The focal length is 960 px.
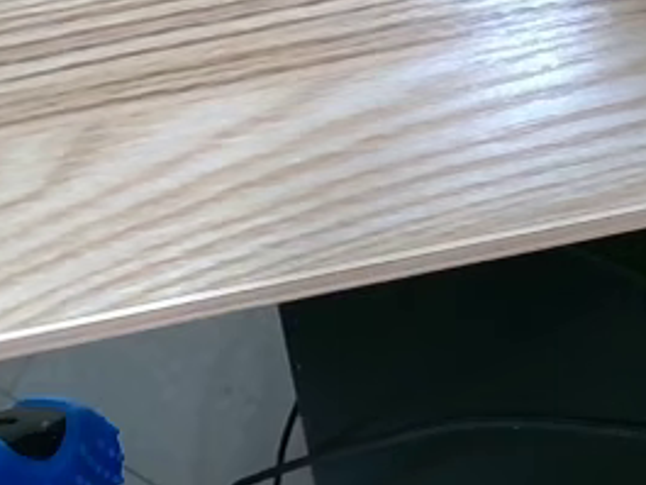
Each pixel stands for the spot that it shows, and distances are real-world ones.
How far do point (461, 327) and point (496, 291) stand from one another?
0.020 m

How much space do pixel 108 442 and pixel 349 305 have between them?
0.937 ft

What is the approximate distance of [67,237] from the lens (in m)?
0.171

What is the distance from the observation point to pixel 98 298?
0.551 feet

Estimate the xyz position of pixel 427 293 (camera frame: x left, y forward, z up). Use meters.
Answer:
(-0.043, 0.391, -0.021)

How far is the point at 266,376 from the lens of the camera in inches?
35.32

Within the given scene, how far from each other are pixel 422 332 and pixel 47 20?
0.785 feet

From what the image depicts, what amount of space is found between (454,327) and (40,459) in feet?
0.998

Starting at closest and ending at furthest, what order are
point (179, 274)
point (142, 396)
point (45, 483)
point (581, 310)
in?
point (45, 483) → point (179, 274) → point (581, 310) → point (142, 396)

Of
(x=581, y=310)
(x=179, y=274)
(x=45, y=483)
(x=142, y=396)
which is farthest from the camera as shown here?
(x=142, y=396)

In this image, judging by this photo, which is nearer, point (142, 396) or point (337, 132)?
point (337, 132)

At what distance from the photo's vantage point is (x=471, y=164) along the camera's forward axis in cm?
17.1

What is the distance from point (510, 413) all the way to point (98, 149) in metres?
0.250

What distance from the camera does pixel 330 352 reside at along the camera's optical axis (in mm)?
390

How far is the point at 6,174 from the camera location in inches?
6.83

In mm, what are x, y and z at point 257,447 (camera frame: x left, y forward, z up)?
(61, 883, -191)

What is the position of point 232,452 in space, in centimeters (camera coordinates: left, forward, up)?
(8.4, 88.3, -19.5)

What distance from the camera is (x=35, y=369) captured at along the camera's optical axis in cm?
90.9

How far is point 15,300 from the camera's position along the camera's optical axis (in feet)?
0.552

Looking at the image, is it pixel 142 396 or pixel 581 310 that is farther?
pixel 142 396

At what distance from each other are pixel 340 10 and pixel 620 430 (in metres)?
0.253

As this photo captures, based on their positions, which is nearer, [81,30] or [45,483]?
[45,483]

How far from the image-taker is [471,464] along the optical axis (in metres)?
0.378
